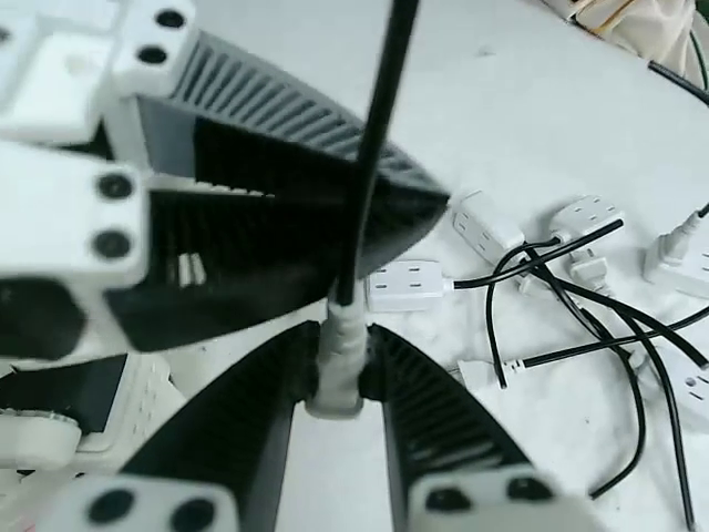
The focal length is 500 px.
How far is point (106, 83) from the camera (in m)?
0.087
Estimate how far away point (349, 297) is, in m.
0.108
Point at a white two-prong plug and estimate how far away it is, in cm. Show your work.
Pixel: (338, 367)
Endpoints: (320, 344), (367, 353)
Size in pixels = √((367 - 320)² + (353 - 344)²) = 48 px
Real size ≈ 1.2 cm
Distance = focal length × real size / size in pixels = 500 × 1.2 / 48 = 12.5 cm
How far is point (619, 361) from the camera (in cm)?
31.1
